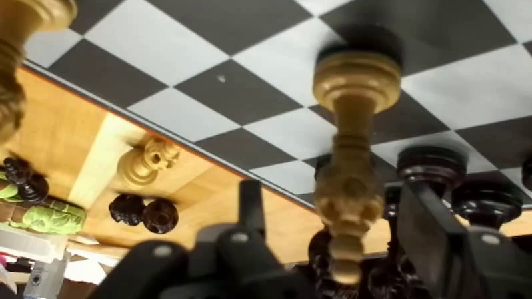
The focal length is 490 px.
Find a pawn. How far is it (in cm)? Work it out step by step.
Position in the image: (161, 216)
Opposite edges: (148, 229), (173, 204)
Apparent size = sqrt((173 - 148)^2 + (229 - 204)^2) = 35 px
Actual size: about 3.2 cm
Distance = focal length * actual size / apparent size = 490 * 3.2 / 35 = 44.8 cm
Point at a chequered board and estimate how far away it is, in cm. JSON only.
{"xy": [516, 6], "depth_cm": 12.3}
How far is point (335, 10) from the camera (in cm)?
13.8
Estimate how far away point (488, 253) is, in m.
0.117
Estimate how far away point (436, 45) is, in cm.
14.3
